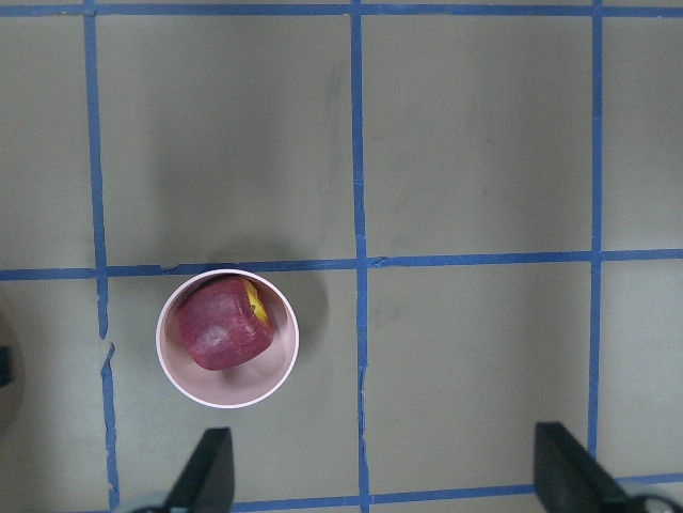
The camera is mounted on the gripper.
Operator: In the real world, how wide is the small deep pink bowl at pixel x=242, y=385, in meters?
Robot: 0.119 meters
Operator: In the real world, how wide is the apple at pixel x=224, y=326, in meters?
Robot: 0.073 meters
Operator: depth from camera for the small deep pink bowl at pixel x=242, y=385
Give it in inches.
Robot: 17.8 inches
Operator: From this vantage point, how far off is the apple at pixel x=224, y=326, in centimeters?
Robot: 40.7 centimeters
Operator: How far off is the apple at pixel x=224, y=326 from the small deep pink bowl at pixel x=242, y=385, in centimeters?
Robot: 7.6 centimeters
